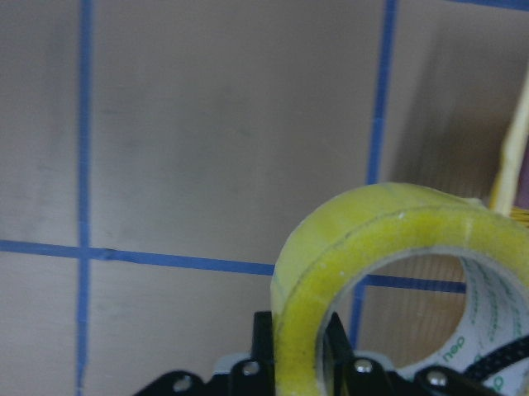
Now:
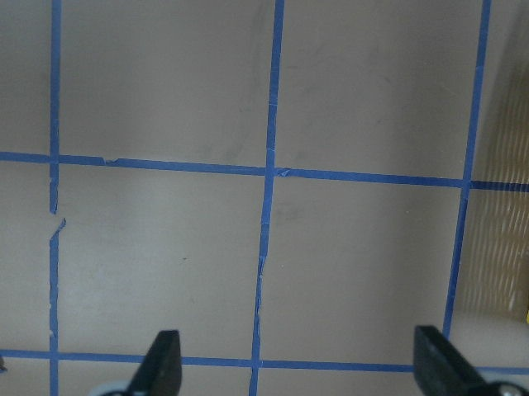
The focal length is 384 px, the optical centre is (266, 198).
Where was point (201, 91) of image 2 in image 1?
out of view
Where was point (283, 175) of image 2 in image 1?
[104, 258]
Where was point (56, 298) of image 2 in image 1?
out of view
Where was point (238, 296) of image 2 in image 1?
out of view
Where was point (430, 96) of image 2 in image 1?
[307, 157]
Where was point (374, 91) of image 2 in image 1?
[227, 149]
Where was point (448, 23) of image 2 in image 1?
[334, 54]
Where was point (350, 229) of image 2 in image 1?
[198, 333]
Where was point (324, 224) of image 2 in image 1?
[162, 325]
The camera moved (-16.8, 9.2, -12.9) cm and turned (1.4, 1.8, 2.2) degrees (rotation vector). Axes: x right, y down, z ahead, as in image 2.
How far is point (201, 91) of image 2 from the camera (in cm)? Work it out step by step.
Same point in image 1: out of view, so can't triangulate
Depth: about 43.6 cm
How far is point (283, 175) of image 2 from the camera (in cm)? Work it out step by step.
Same point in image 1: (104, 258)
Lens distortion: small
Corrected for the turn = (104, 258) rotated by (-1.4, -1.8, -2.2) degrees = (92, 275)
Disparity in x = 92 - 283 = -191 px
Pixels from centre = 92 - 266 = -174 px
Depth = (focal length * move right - pixels from centre * move ahead) / disparity = (384 * (-16.8) - (-174) * (-12.9)) / (-191) = (-6451.2 - 2244.6) / (-191) = -8695.8 / (-191) = 45.5 cm
